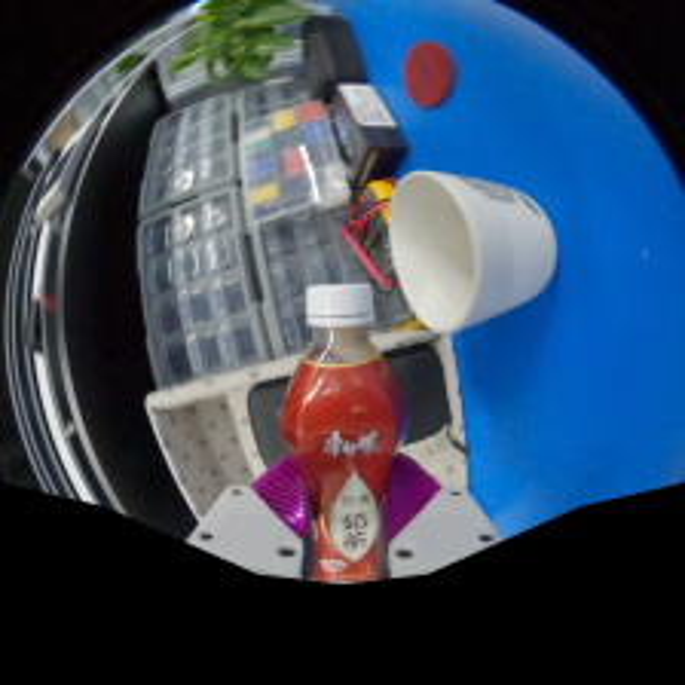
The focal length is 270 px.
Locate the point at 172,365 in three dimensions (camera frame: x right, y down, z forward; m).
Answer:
(-0.242, 0.034, 0.320)

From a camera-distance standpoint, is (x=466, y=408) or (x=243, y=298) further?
(x=243, y=298)

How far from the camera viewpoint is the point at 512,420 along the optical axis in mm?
202

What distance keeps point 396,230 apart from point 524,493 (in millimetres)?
265

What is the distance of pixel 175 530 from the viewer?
293mm

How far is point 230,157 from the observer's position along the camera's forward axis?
1.070 ft

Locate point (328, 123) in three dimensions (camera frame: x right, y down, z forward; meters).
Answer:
(-0.022, -0.308, 0.283)

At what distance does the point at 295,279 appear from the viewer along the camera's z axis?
0.35 m

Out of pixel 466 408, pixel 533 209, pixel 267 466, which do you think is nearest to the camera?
pixel 533 209

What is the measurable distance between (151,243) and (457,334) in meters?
0.45

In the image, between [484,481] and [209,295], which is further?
[209,295]

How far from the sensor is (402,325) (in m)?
0.32

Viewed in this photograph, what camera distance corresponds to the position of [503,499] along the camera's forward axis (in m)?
0.22

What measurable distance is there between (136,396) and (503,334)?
0.50m

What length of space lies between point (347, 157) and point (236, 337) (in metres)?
0.28

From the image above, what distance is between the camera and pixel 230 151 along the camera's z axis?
1.070ft

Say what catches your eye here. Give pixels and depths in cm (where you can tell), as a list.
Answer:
- clear plastic compartment box [240, 215]
- white paper cup [466, 246]: 15.0 cm
- bottle [340, 429]
- white cap [340, 307]

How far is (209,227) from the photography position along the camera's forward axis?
328 millimetres
